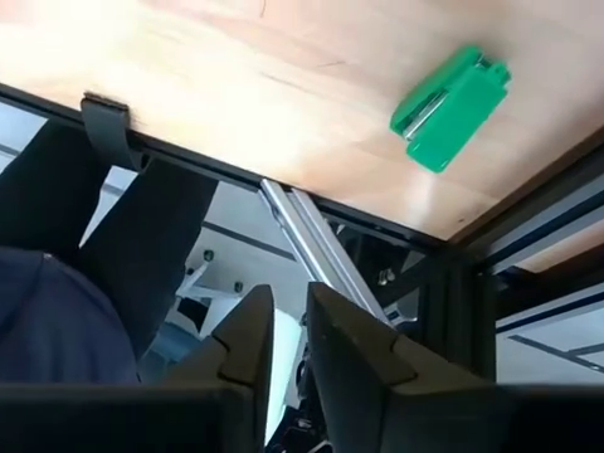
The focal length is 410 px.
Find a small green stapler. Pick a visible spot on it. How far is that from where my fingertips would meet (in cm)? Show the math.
Where the fingertips would meet: at (287, 298), depth ~ 10.9 cm
Small green stapler: at (448, 112), depth ~ 13.4 cm
Forward = object depth - fingertip depth = 13.4 - 10.9 = 2.5 cm
Right of the fingertips ~ 5.6 cm
Down from the fingertips ~ -5.7 cm
Total distance = sqrt(forward**2 + right**2 + down**2) = sqrt(2.5**2 + 5.6**2 + (-5.7)**2) = 8.4 cm
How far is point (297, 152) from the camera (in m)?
0.204
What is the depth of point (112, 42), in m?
0.179
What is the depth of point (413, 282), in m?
0.237
